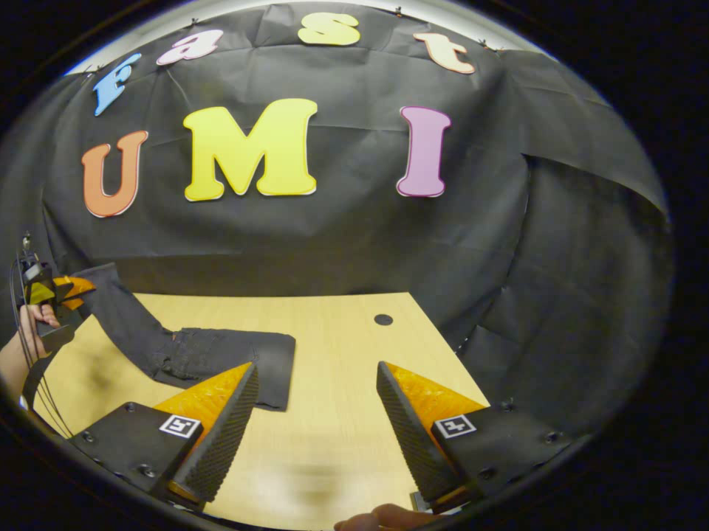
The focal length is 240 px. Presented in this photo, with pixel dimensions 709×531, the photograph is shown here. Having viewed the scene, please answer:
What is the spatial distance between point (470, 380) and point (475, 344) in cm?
57.9

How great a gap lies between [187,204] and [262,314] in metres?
0.42

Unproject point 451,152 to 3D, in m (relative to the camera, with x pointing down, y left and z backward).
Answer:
(-0.391, -0.313, -0.608)

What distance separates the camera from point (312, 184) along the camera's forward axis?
0.56 metres

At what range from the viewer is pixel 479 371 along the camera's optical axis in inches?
35.22

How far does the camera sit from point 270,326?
57.9 centimetres

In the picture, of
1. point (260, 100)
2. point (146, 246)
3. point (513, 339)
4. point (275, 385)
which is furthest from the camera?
point (513, 339)

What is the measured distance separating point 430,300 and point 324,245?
1.490ft

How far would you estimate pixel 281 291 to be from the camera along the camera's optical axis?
27.82 inches

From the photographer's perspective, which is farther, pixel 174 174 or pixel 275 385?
pixel 174 174

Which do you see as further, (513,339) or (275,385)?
(513,339)

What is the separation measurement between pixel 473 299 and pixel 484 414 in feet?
2.90

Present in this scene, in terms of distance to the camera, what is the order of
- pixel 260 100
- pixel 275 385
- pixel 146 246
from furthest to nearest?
pixel 146 246 > pixel 260 100 > pixel 275 385

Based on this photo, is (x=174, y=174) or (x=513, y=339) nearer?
(x=174, y=174)

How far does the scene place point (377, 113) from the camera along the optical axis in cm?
52.3

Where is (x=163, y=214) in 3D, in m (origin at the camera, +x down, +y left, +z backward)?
(-0.175, 0.533, -0.495)

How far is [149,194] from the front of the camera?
1.502ft

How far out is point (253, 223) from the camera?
0.57 m

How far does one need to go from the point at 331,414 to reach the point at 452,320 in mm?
684

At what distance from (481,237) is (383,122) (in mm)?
532

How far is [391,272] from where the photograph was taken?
29.79 inches

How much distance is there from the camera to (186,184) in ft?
1.58

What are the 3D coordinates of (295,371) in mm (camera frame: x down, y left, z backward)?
(258, 120, -447)
